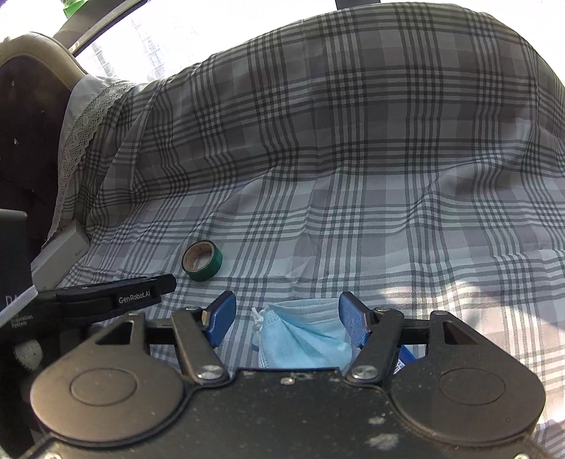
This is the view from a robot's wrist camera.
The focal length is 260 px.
* **more distant: the spot at (175, 157) or the spot at (238, 328):** The spot at (175, 157)
* **farther one between the spot at (486, 115) and the spot at (294, 307):** The spot at (486, 115)
* **larger camera distance the spot at (158, 218) or the spot at (403, 206):** The spot at (158, 218)
